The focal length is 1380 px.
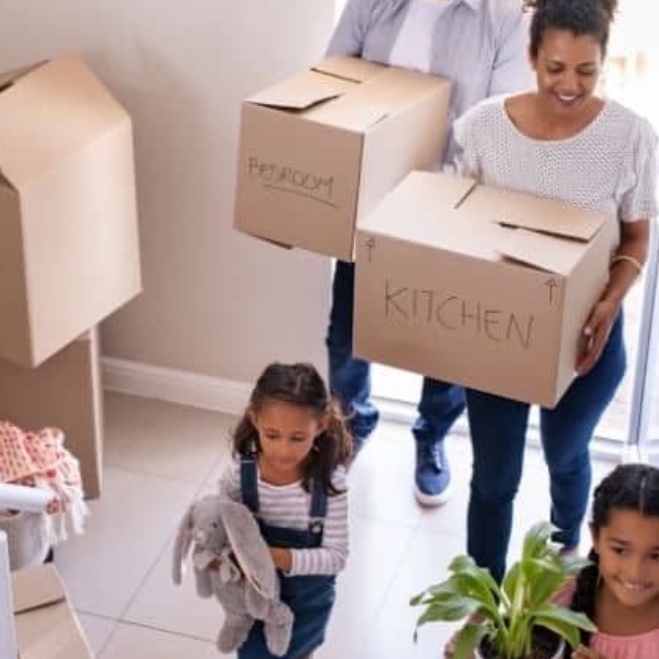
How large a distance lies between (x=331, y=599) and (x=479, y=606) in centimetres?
45

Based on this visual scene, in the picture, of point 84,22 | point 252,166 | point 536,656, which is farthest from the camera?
point 84,22

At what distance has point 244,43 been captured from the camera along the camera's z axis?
121 inches

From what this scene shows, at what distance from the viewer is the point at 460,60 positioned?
2703mm

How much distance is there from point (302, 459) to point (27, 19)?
1.56 m

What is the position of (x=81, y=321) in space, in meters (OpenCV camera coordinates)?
(-0.53, -0.02, 2.96)

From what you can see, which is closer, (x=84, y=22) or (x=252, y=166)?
(x=252, y=166)

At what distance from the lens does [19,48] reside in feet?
10.6

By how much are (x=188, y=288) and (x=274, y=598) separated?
144 cm

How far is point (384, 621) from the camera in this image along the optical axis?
111 inches

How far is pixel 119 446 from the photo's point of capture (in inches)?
132

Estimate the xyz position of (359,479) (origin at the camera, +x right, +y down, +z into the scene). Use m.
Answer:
(0.07, 0.35, 3.24)

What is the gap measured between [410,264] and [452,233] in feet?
0.28

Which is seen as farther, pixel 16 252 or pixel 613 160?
pixel 16 252

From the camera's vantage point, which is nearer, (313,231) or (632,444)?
(313,231)

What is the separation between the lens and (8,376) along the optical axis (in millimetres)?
2995

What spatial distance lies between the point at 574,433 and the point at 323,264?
0.89m

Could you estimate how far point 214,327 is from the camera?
3.44 metres

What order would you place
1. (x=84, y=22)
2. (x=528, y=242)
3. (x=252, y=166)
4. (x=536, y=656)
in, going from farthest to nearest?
1. (x=84, y=22)
2. (x=252, y=166)
3. (x=528, y=242)
4. (x=536, y=656)

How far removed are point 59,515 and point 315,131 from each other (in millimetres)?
989

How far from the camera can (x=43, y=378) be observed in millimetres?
3014

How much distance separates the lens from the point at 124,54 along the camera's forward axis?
124 inches

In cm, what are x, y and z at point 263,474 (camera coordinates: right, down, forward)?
(-10, 22, 212)
